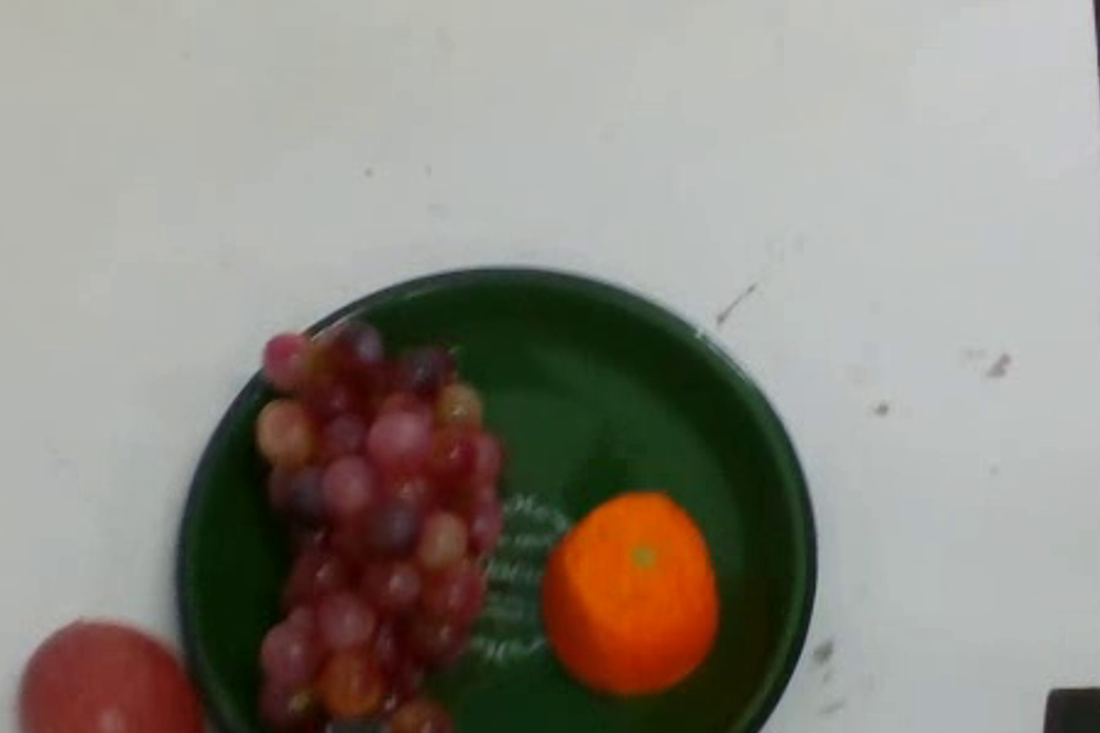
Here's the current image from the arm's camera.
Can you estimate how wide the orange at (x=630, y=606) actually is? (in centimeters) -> Approx. 5.8 cm.
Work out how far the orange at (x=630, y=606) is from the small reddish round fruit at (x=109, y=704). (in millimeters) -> Approx. 167 mm.
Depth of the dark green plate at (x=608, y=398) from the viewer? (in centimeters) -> Approx. 53.6 cm.
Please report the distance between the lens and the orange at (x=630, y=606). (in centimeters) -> Approx. 47.6 cm.
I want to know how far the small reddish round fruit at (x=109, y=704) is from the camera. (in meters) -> Approx. 0.459 m.
